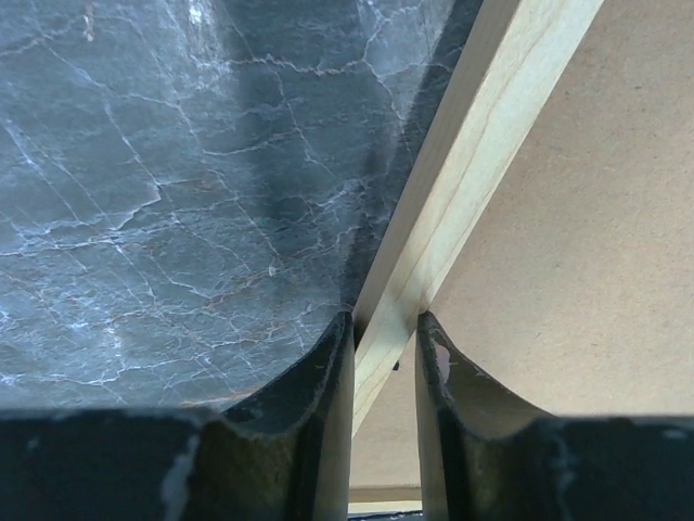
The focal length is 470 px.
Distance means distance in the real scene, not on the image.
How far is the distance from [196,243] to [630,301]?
0.469 ft

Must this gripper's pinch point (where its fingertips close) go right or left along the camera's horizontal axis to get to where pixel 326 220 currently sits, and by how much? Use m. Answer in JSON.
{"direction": "left", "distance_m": 0.018}

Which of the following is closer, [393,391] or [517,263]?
[393,391]

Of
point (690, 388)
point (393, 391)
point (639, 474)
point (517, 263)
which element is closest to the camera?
point (639, 474)

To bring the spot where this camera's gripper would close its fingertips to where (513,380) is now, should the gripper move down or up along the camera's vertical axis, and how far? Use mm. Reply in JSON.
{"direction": "down", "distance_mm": 30}

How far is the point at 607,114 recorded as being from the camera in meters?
0.104

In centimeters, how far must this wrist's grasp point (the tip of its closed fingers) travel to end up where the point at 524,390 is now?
8.5

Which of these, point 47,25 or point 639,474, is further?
point 47,25

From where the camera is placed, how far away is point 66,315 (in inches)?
5.71

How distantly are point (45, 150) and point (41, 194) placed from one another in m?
0.013

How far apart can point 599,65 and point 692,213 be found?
6.4 cm

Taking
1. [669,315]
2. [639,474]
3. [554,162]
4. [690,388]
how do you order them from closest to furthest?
[639,474]
[554,162]
[669,315]
[690,388]

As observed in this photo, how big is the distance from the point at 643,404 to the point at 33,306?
0.248m

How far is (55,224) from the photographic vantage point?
12.2 centimetres

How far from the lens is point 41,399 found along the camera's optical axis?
0.574 ft

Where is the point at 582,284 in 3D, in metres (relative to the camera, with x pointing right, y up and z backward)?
(0.077, -0.008, -0.147)

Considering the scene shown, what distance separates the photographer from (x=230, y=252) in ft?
0.435

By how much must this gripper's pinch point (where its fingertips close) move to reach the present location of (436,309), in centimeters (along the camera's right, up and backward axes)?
(1.7, 0.3, -0.1)

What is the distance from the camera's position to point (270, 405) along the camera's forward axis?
0.080 meters

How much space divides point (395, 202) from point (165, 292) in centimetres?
7.2

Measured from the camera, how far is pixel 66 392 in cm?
17.3

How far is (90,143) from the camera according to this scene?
107 millimetres

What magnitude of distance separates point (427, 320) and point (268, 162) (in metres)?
0.062

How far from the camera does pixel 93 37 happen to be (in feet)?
0.302

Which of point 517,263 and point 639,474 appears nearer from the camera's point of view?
point 639,474

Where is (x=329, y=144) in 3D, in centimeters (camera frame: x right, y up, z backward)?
(-0.4, 2.7, -11.1)

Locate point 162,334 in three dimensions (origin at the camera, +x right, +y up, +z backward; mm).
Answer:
(-58, -24, -155)
